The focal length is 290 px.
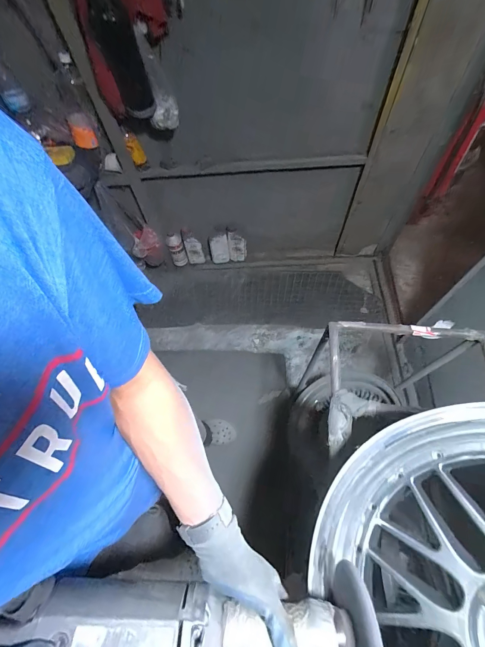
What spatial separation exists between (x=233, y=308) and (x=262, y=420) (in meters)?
0.561

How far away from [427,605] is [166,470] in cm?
37.3

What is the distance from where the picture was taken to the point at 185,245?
1.457m

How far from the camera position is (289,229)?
1484 millimetres

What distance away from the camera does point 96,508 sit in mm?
313

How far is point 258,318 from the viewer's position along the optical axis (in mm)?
1462

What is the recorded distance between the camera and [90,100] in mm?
911

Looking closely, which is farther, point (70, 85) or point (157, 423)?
point (70, 85)

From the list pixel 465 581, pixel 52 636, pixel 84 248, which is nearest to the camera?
pixel 84 248

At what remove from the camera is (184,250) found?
1.475 m

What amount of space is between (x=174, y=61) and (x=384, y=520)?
142.0cm

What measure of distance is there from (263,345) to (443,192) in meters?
1.066

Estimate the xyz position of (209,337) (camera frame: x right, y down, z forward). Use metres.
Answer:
(-0.160, 0.070, 1.438)

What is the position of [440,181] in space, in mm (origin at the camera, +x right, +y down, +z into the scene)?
(853, -610, 1262)

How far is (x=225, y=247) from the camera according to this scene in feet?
4.818

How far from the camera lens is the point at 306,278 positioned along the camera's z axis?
5.224 ft

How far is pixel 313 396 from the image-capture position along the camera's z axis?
3.430 feet

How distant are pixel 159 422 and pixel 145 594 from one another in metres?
0.192

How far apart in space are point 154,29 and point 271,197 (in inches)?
26.88

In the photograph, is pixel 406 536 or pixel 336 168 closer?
pixel 406 536

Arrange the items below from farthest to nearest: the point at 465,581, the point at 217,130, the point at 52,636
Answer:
the point at 217,130 → the point at 465,581 → the point at 52,636

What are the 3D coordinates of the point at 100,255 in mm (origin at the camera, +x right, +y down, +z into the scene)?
(-117, -56, 241)

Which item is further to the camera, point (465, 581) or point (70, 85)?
point (70, 85)
